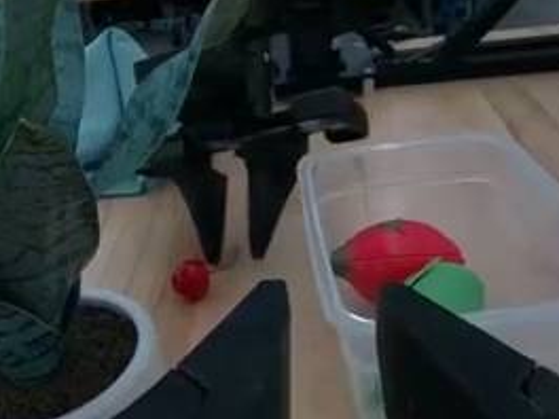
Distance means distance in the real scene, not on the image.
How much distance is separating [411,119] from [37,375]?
0.483 metres

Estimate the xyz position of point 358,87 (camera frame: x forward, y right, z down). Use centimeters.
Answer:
(75.3, 8.7, -13.4)

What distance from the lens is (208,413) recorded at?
0.213 ft

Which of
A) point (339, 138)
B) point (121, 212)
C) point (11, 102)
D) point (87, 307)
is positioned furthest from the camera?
point (121, 212)

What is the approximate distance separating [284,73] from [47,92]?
0.548 m

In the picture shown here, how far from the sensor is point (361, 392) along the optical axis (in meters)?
0.299

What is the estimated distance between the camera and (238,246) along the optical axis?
0.483 meters

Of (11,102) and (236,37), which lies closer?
(11,102)

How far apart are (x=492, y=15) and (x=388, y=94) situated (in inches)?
5.83

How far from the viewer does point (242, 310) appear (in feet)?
0.310

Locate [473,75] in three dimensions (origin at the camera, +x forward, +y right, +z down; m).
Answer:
(0.756, 0.214, -0.148)

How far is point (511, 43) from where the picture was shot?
2.533 feet

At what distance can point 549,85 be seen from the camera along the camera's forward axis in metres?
0.715

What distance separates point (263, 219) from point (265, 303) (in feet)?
1.173

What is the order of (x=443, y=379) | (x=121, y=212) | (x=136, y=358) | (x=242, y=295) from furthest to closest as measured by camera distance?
(x=121, y=212), (x=242, y=295), (x=136, y=358), (x=443, y=379)

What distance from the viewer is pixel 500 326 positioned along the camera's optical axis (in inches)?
9.87

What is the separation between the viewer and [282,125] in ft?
1.483

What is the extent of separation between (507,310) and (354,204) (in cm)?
16.9

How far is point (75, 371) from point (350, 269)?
0.167 metres

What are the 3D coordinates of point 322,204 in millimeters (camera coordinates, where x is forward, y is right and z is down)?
(409, 26, -3)

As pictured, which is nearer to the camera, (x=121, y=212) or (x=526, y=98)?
(x=121, y=212)

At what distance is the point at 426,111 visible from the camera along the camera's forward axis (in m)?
0.680

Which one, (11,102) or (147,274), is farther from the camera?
(147,274)
